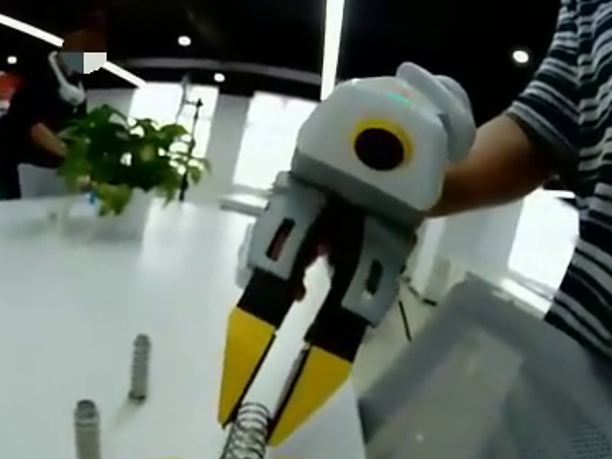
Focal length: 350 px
Report the depth value at the surface at <479, 415>. (in centimeters) Digits only.
Answer:
23.3
Give me the range from the camera to the surface at <197, 217>. (in centimeters) Digits only.
Answer:
145.3
Quick one: depth of the surface at <448, 366> (centimeters)? Digits only.
Answer:
29.7
Is the surface at <105, 154> further back in the scene than the surface at <242, 336>? Return a boolean.
Answer:
True
From the camera, how far is the surface at <427, 112> (centimeters)? Digits only.
Answer:
15.0
Measure the straight-line distance from the surface at <105, 154> to the surface at <479, 415>. (in centimeters) Digits only.
Answer:
83.6
